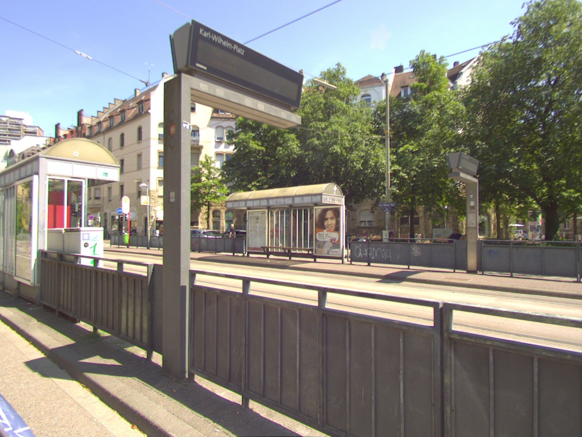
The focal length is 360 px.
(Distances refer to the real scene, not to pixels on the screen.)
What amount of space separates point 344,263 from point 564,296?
6.71 m

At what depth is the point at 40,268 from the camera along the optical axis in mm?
6082

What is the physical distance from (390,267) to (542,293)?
505cm

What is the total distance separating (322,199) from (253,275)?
11.3 feet

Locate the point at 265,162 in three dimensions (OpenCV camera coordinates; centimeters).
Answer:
(-217, -462, 3105)

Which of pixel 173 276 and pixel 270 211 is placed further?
pixel 270 211

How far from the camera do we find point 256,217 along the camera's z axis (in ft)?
53.7

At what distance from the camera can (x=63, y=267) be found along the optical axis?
17.3 feet

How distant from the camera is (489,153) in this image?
17807 mm

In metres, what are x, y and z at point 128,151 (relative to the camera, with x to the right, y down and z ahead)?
(-21.42, -8.56, 47.17)

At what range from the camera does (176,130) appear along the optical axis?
3.28 m

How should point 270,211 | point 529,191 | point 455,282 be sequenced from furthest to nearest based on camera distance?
point 529,191, point 270,211, point 455,282

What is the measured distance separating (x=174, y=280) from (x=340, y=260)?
609cm

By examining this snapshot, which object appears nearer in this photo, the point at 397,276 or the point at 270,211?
the point at 397,276

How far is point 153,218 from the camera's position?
43.3 metres

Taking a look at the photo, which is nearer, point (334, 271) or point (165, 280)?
point (165, 280)

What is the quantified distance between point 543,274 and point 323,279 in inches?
223

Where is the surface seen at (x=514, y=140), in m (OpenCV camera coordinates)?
(10.52, -3.57, 17.47)

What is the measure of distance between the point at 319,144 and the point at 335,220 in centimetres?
1350

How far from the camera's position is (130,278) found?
34.9 ft

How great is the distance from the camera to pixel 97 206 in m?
52.1

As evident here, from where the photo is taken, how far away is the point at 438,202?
2750cm

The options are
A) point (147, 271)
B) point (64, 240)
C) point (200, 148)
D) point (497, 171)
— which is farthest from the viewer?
point (200, 148)
